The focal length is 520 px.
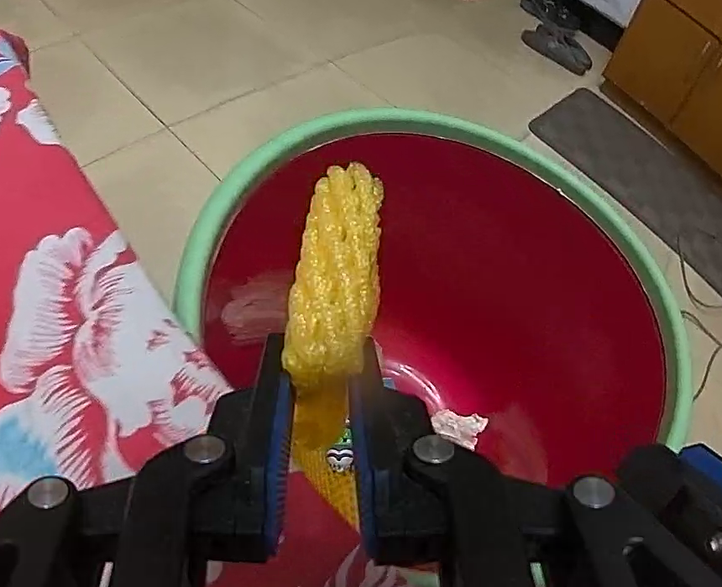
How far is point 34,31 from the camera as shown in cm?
107.5

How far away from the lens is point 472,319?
1.281 feet

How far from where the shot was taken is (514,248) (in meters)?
0.324

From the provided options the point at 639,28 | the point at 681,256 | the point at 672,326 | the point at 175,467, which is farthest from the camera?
the point at 639,28

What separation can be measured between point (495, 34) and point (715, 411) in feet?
4.581

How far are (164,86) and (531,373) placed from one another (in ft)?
3.441

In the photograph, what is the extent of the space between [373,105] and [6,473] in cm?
118.7

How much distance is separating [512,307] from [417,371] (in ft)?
0.412

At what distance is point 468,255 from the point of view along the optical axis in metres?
0.346

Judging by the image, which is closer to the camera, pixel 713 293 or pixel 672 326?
pixel 672 326

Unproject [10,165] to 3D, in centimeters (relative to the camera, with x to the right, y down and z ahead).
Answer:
(-15.6, -5.2, 18.6)

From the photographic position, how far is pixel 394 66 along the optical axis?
1.314 m

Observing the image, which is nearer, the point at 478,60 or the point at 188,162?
the point at 188,162

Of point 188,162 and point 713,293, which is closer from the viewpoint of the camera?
point 188,162

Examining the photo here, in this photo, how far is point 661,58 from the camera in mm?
1305

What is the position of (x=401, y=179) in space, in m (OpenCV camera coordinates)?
(0.024, -0.066, 0.296)

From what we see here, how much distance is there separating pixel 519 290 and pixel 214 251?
214mm

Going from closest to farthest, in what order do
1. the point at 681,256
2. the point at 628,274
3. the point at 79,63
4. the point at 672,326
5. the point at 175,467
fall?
the point at 175,467, the point at 672,326, the point at 628,274, the point at 79,63, the point at 681,256

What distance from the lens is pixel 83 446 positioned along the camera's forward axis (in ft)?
0.454

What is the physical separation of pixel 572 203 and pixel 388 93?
1.048m

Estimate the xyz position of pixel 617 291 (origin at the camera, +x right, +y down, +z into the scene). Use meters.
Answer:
(0.147, 0.003, 0.272)

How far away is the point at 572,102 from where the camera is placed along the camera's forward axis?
1.440m

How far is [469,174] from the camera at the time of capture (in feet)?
0.969
